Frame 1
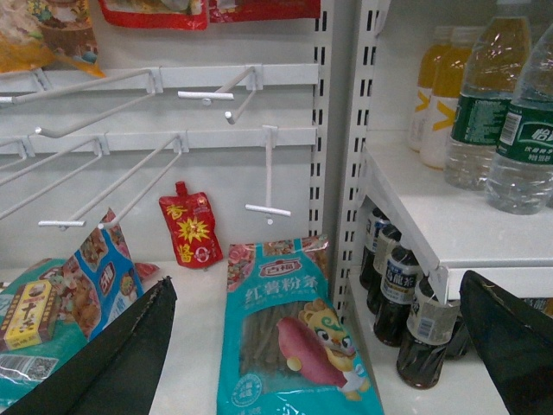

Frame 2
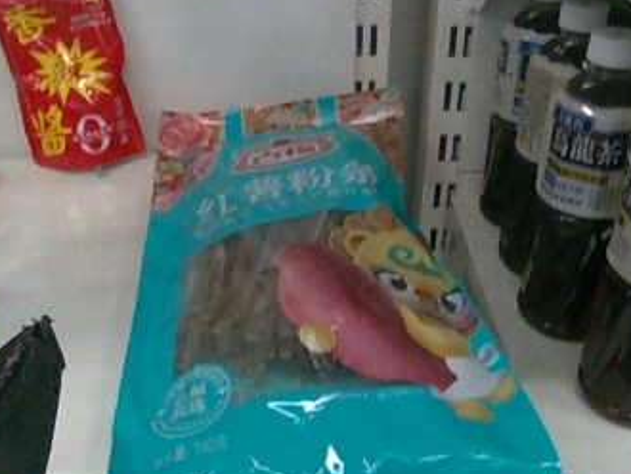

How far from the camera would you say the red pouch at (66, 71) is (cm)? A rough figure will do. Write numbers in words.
Fifty-nine centimetres
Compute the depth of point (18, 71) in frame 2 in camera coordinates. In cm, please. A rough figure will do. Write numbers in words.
Fifty-nine centimetres
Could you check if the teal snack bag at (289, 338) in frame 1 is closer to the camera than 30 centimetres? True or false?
False
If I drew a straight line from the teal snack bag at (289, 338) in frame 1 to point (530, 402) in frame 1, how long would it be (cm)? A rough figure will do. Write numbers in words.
Forty-two centimetres
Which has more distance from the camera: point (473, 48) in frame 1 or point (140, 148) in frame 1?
Point (140, 148) in frame 1
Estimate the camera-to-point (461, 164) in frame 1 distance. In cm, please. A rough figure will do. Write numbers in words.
Forty-four centimetres
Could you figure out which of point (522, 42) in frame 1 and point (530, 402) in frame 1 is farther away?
Point (522, 42) in frame 1
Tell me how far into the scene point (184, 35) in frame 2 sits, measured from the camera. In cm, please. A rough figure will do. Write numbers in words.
Sixty centimetres
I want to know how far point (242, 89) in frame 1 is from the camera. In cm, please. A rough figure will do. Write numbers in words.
Fifty-five centimetres
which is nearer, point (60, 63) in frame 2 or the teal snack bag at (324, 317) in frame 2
The teal snack bag at (324, 317) in frame 2
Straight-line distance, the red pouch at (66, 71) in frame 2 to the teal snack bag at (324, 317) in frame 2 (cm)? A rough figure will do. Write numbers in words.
Thirty-two centimetres
